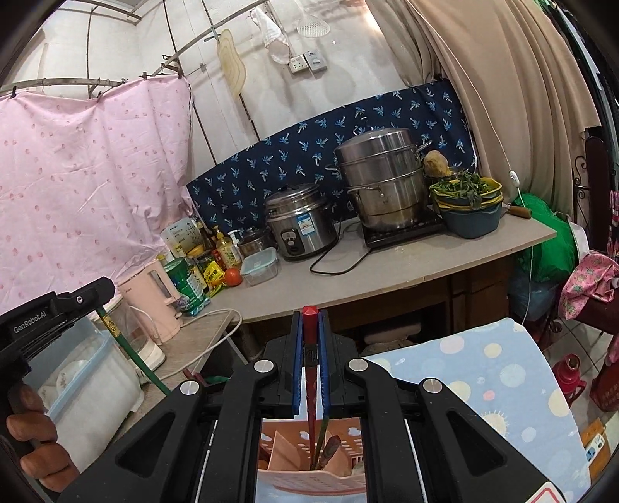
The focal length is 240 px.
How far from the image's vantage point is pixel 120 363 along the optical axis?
0.38 metres

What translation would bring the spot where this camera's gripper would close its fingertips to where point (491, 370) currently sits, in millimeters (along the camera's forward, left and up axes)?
(153, -299, -146)

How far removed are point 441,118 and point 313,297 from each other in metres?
0.91

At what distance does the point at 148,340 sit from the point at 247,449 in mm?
750

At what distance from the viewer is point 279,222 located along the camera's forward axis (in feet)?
2.90

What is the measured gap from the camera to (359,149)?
67.1cm

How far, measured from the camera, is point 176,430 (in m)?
0.04

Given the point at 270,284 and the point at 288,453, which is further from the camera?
the point at 270,284

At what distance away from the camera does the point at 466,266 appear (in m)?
0.53

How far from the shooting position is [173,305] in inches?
28.97

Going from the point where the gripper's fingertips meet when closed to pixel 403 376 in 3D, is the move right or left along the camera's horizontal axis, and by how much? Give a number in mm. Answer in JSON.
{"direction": "right", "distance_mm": 162}

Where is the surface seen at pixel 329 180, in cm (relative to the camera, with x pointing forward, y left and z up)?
(106.7, -8.3, 36.6)

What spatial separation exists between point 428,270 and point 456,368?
30.3 cm

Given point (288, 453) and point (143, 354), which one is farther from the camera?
point (143, 354)

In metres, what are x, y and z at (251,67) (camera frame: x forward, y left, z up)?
(0.937, 0.316, 1.017)

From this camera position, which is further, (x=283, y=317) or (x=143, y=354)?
(x=283, y=317)

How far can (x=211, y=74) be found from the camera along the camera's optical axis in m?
0.96

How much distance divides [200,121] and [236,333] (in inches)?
45.03

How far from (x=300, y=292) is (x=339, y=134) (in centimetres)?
71.5

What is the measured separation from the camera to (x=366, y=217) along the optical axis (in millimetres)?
799

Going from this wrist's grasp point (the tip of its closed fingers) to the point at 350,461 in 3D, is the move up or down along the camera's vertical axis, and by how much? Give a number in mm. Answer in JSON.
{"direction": "down", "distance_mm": 253}

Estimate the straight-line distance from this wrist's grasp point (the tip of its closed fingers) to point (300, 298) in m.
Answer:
0.57

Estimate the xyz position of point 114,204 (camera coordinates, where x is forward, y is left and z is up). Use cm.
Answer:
(69.7, 78.5, 22.3)

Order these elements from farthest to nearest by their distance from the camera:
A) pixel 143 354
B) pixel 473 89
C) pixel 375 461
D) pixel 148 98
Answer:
pixel 148 98 → pixel 473 89 → pixel 143 354 → pixel 375 461

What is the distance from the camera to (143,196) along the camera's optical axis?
2.879 feet

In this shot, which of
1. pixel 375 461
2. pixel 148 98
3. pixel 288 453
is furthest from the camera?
pixel 148 98

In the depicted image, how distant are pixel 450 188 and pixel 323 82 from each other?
0.83 metres
